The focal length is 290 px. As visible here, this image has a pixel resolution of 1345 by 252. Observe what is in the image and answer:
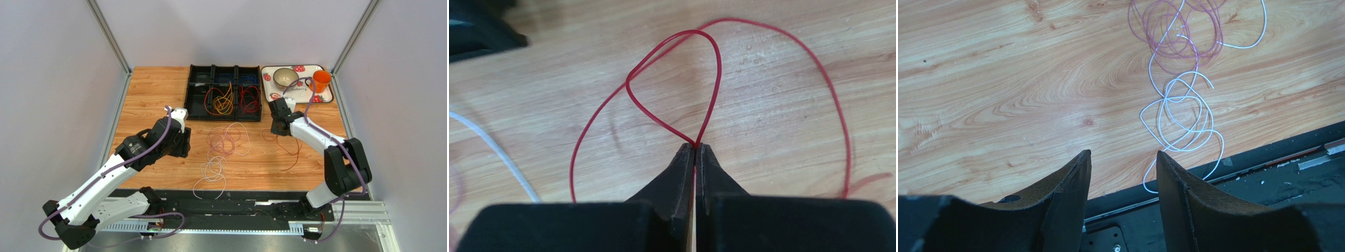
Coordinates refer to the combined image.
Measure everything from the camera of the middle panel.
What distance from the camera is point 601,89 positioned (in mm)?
189

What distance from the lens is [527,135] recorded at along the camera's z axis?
0.20 meters

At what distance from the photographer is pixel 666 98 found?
7.41 inches

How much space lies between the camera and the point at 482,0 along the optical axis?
12.7cm

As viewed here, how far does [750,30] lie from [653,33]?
5.9 cm

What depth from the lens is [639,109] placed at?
0.628 feet

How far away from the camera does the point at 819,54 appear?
6.83 inches

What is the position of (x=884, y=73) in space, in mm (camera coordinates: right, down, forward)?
(136, -34, 174)

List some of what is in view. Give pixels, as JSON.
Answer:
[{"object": "red cable", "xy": [718, 71]}]

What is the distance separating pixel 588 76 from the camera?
7.34 inches

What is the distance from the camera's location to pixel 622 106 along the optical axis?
0.19 meters

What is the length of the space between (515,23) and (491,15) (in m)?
0.05

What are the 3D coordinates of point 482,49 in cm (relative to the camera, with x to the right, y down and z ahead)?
(-9.6, -3.9, 15.2)

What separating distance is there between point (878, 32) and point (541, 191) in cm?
24.9

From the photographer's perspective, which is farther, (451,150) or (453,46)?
(451,150)

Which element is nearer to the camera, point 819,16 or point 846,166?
point 819,16

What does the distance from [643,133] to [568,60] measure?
0.213ft

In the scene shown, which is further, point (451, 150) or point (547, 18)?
point (451, 150)
